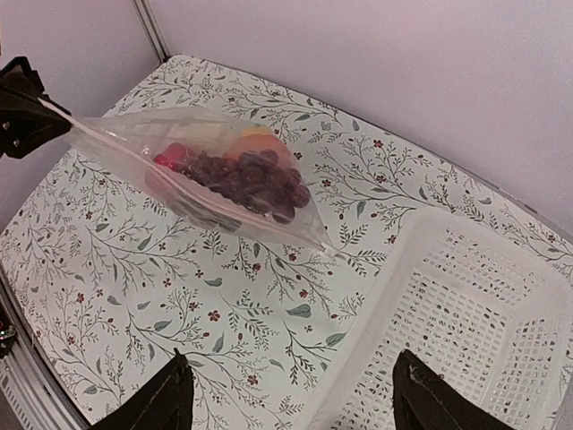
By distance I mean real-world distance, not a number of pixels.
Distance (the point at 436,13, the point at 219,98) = 45.7 cm.
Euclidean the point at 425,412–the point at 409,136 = 53.1 cm.
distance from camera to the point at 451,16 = 30.2 cm.
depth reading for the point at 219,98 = 61.3 cm.
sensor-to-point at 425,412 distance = 6.6 cm.
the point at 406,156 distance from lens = 50.0 cm.
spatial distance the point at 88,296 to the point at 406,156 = 60.2 cm.
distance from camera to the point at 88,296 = 42.9 cm.
